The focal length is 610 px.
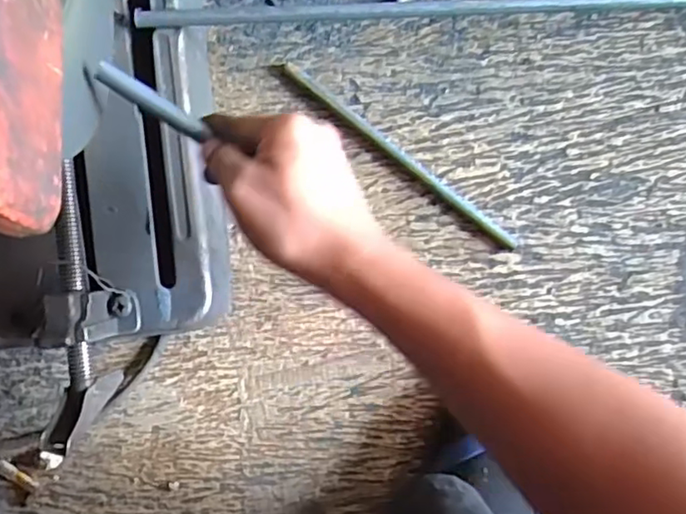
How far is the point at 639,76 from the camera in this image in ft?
1.790

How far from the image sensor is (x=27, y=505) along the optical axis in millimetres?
504

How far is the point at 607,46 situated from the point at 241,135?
37.5cm

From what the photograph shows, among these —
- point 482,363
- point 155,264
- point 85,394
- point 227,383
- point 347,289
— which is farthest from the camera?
point 227,383

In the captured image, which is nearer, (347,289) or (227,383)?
(347,289)

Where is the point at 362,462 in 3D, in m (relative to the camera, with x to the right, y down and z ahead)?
(0.016, 0.178, 0.525)

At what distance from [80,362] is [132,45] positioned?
24.5cm

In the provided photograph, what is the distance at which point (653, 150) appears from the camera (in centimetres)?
54.4

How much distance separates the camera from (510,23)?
0.540m

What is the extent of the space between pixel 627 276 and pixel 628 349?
63mm

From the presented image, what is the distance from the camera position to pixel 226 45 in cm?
52.8

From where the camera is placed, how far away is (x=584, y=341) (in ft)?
1.762

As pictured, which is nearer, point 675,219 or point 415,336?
point 415,336

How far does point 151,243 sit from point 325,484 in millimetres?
255

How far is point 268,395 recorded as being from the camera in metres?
0.522

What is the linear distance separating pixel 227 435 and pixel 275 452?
0.044 m

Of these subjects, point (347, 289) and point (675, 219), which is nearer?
point (347, 289)

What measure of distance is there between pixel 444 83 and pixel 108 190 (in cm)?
29.6

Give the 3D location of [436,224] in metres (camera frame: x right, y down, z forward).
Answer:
(0.080, -0.028, 0.533)

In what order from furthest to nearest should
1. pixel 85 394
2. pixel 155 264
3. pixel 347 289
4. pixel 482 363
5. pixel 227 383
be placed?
1. pixel 227 383
2. pixel 155 264
3. pixel 85 394
4. pixel 347 289
5. pixel 482 363

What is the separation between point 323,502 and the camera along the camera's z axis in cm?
52.4

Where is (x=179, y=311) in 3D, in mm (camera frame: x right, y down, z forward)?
(-124, 41, 452)

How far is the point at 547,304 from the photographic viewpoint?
0.538 metres
